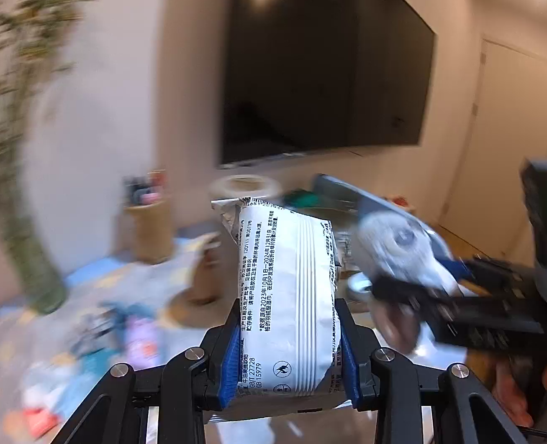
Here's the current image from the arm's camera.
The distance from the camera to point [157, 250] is 0.427 metres.
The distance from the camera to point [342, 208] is 0.555 metres.
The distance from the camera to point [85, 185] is 0.366 metres.
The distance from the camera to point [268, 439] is 0.201 metres.
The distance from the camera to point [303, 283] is 0.097 metres.
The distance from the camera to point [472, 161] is 1.773 metres.
